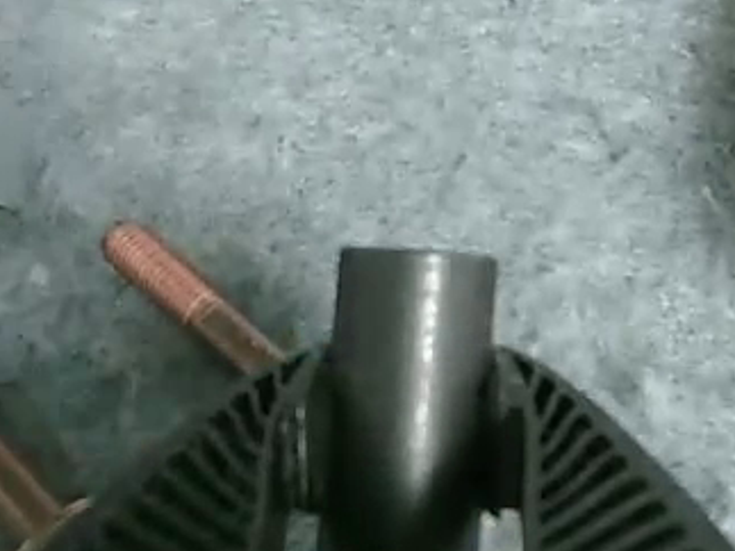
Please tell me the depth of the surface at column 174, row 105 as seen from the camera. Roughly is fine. about 23 cm
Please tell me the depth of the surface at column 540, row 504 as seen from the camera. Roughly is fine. about 10 cm
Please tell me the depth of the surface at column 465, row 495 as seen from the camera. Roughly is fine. about 12 cm
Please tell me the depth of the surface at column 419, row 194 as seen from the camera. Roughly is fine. about 22 cm
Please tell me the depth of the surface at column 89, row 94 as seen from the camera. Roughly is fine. about 23 cm
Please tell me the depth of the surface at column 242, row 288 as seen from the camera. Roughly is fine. about 21 cm
